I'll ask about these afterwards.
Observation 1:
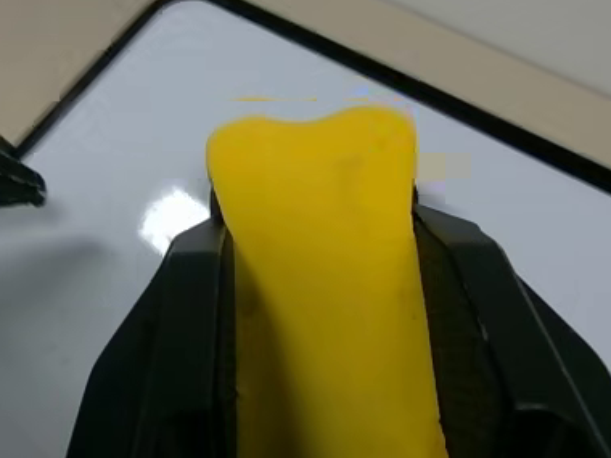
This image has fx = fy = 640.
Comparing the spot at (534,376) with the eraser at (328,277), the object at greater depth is the eraser at (328,277).
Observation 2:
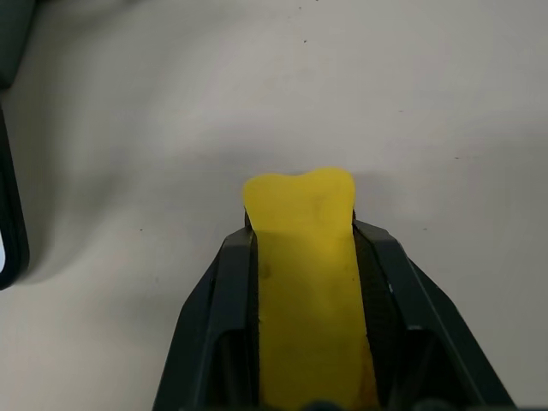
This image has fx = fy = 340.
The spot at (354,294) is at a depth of 8.5 centimeters.
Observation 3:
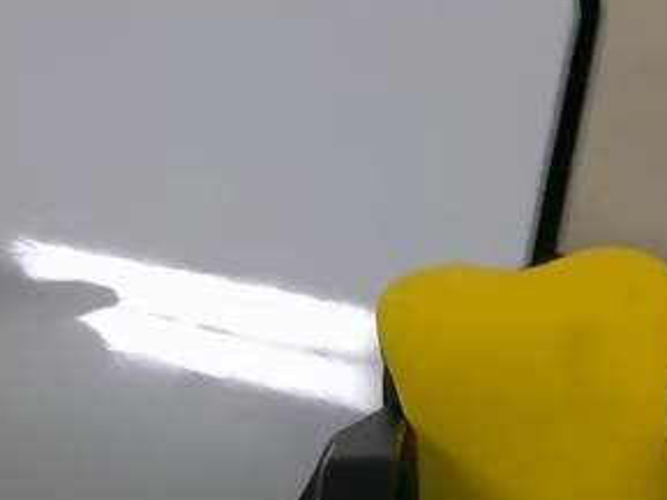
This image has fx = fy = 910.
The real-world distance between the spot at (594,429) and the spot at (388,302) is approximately 2.7 centimeters.
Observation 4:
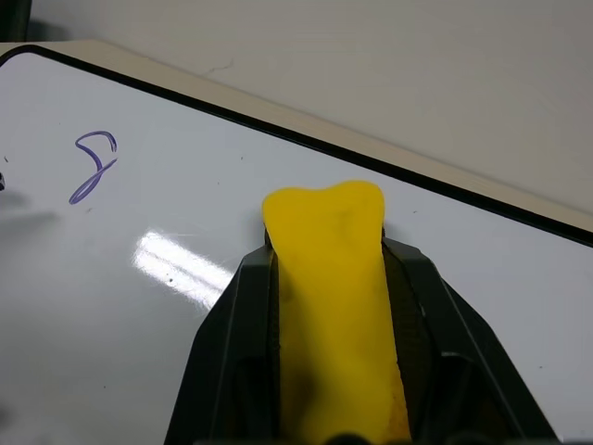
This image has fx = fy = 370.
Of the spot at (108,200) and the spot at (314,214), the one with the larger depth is the spot at (108,200).
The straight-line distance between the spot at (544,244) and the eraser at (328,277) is 6.9 centimeters.
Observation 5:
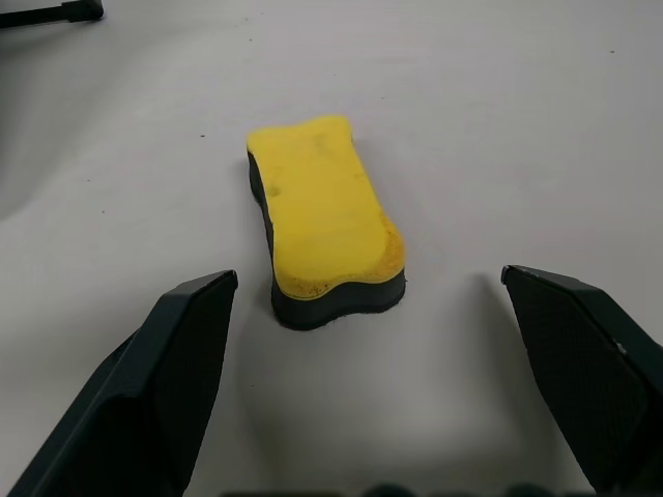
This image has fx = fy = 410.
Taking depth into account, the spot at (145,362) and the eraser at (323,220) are 5.8 centimeters apart.
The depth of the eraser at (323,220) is 10.7 centimeters.
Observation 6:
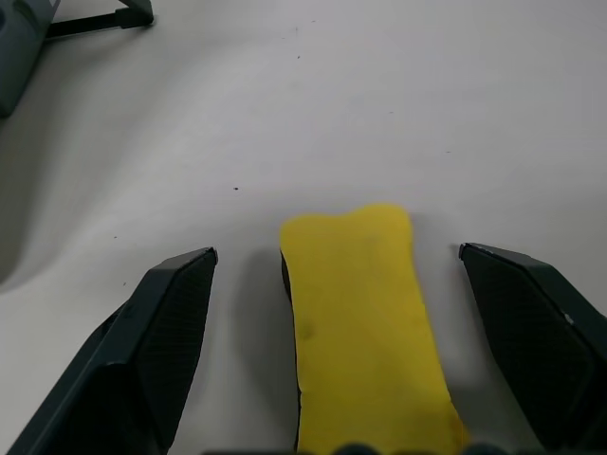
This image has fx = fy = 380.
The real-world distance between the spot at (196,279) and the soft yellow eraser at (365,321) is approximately 4.0 centimeters.
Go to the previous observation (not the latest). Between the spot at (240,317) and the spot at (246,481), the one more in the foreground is the spot at (246,481).
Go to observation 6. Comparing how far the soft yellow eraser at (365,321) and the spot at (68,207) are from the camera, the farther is the spot at (68,207).
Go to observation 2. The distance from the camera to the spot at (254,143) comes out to 13.0 centimeters.
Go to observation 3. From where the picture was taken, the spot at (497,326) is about 9.7 centimeters away.
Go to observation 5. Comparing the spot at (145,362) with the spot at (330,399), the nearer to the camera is the spot at (145,362).
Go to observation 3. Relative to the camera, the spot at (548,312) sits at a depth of 9.7 centimeters.
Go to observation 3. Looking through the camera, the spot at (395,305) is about 10.2 centimeters away.
